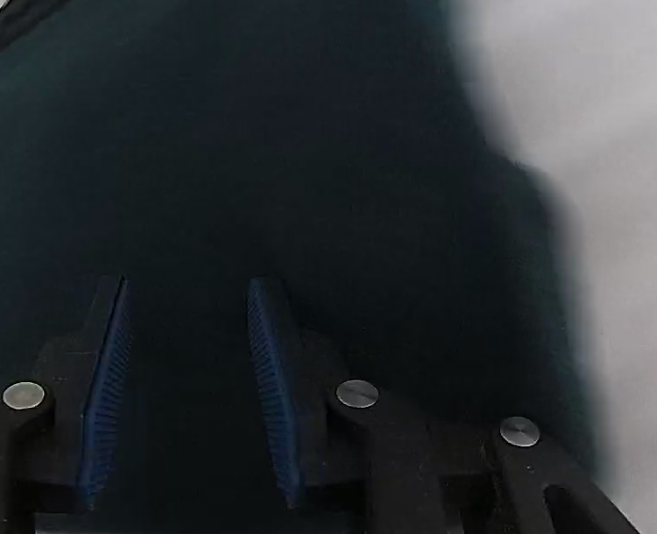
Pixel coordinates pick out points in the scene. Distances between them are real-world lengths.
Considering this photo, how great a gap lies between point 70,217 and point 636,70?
185mm

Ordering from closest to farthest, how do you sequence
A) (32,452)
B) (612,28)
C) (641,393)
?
(32,452) < (641,393) < (612,28)

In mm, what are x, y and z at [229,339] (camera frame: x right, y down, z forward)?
(-25, 19, 138)

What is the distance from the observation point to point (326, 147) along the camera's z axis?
139mm

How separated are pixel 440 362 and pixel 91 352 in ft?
0.244

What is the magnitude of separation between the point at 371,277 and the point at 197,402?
2.18 inches

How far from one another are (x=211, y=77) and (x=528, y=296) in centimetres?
10.9

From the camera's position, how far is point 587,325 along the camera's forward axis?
123mm

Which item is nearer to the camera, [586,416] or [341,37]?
[586,416]

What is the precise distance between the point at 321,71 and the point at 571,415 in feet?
0.365

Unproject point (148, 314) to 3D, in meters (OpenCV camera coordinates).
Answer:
(-0.049, 0.014, 0.145)

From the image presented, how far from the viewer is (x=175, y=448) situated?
0.137 metres

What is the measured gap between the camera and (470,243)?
0.411ft

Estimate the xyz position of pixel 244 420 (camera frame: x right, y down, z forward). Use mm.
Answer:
(-20, 40, 134)

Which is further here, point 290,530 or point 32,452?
point 290,530

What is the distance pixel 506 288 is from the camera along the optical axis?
121 millimetres

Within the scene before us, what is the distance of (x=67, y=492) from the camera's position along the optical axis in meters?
0.065

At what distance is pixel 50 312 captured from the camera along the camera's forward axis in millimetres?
155

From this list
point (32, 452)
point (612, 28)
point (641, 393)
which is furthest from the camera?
point (612, 28)

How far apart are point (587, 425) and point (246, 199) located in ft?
0.344

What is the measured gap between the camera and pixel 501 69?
157 mm

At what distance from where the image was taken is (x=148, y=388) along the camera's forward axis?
14.1 centimetres

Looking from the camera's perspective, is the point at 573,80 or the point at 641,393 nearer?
the point at 641,393
